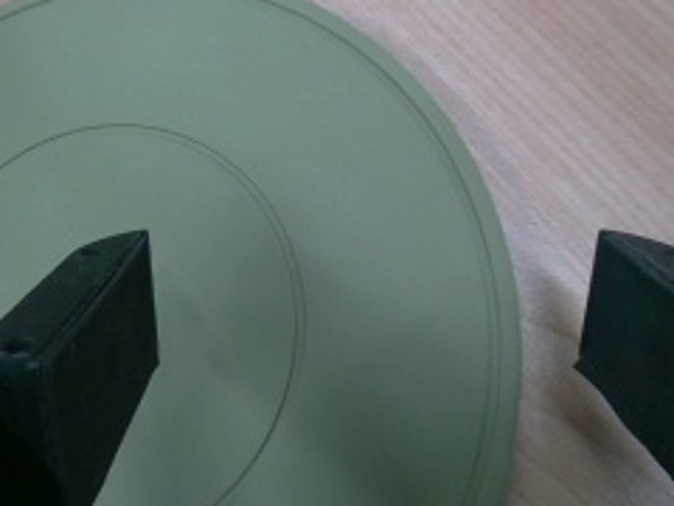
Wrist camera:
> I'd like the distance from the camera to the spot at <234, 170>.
0.122 metres
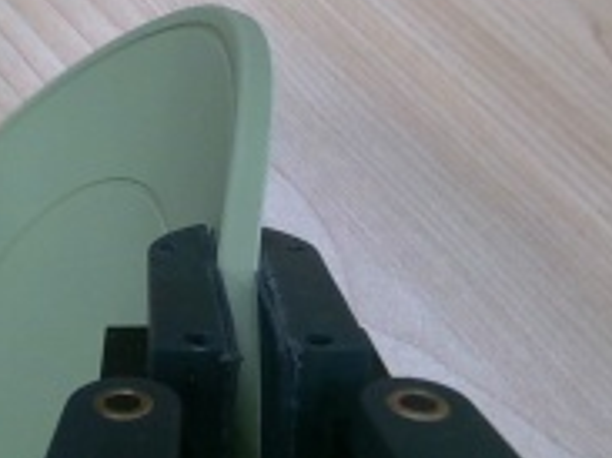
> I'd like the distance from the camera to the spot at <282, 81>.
0.225 metres
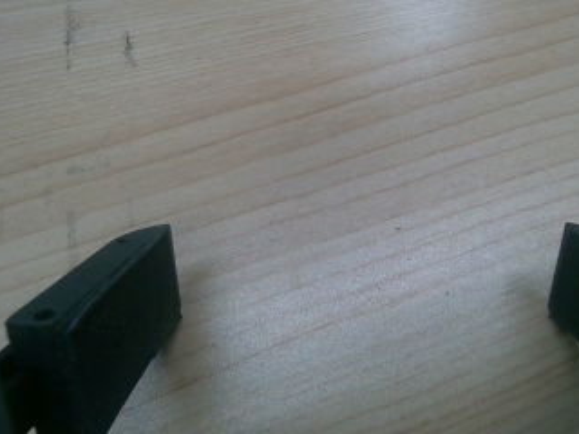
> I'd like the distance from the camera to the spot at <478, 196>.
0.110 metres
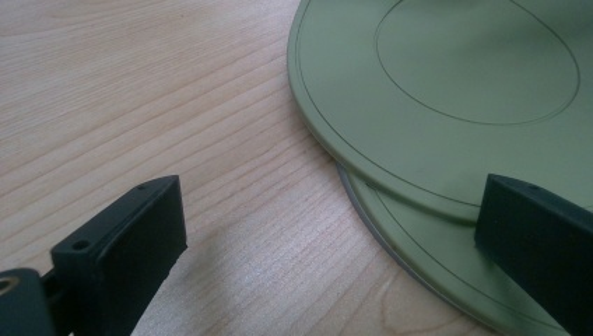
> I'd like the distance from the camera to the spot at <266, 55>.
0.159 metres
